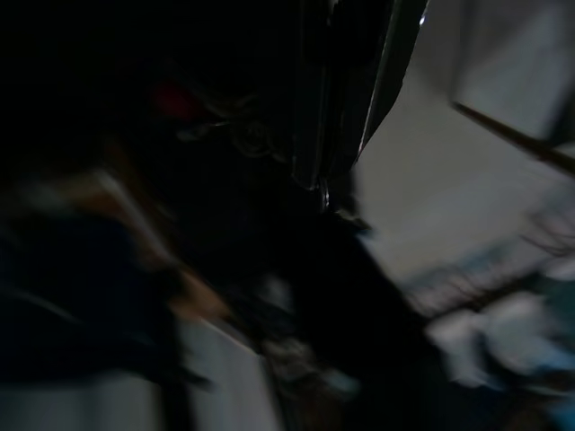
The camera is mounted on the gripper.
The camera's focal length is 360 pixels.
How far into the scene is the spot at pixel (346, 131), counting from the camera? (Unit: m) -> Seen from the camera, the spot at pixel (346, 131) lies at a depth of 0.079 metres.
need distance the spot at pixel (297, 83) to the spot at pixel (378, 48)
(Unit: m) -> Between the spot at pixel (297, 83) and the spot at pixel (378, 48), the distance is 0.016 metres.
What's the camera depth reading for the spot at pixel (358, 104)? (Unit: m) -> The camera depth at the spot at pixel (358, 104) is 0.072 metres.
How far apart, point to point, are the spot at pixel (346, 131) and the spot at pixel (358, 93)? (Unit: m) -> From the spot at pixel (346, 131) to the spot at pixel (358, 93) it is 0.011 metres.
